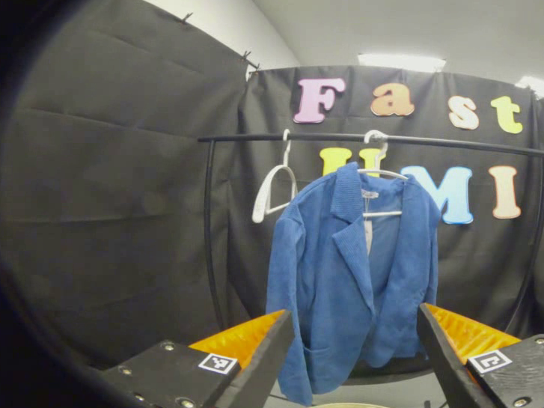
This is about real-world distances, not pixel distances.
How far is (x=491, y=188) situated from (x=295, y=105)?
1.264m

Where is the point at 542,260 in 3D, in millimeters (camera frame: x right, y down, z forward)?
(1217, 363, 532)

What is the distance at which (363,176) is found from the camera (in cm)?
49.5

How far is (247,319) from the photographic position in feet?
4.212

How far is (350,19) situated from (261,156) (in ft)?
8.215

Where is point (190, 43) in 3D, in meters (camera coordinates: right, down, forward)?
(-0.568, -0.974, 1.014)

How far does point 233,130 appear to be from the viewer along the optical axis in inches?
55.81

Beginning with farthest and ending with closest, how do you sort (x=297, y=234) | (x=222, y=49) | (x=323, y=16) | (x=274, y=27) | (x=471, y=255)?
(x=274, y=27), (x=323, y=16), (x=222, y=49), (x=471, y=255), (x=297, y=234)

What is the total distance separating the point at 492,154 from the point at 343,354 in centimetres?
125.7

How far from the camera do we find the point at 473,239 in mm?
836

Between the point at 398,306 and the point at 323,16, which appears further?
the point at 323,16

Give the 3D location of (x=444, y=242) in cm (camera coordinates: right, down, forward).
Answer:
(79.3, 23.2, 90.1)

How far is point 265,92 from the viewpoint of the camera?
142.5 cm

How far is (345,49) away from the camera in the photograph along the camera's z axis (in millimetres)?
2798

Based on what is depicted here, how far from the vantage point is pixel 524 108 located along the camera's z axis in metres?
0.680

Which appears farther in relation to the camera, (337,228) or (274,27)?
(274,27)

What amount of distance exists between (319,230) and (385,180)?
0.218m

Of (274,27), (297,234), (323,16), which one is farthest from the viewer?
(274,27)

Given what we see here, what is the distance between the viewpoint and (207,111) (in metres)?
1.237

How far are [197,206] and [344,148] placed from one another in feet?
2.784

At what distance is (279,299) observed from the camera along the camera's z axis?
1.363 ft

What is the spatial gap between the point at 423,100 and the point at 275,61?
2.273 meters

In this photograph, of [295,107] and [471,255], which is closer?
[471,255]
